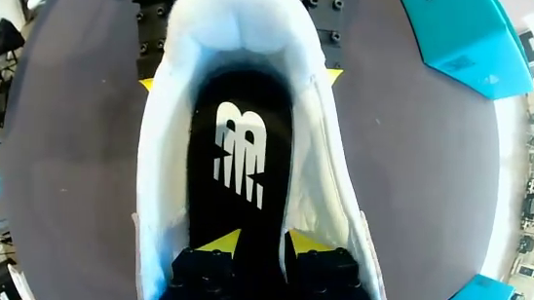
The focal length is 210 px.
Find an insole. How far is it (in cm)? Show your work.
Pixel: (243, 128)
Edge pixels: (189, 211), (284, 211)
Apparent span = 284 − 189 = 95 px
Actual span ≈ 5.6 cm
Distance = focal length × actual span / apparent span = 210 × 5.6 / 95 = 12.4 cm
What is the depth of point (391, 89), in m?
0.18
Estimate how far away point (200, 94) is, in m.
0.11
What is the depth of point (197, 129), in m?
0.11
